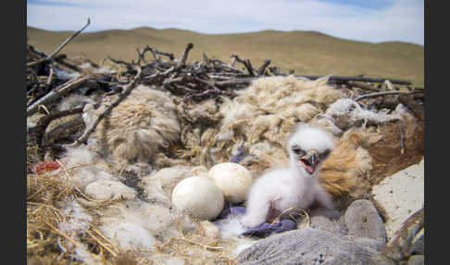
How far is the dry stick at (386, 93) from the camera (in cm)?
54.9
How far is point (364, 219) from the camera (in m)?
0.33
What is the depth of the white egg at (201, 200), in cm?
38.1
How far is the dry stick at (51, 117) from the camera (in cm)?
46.8
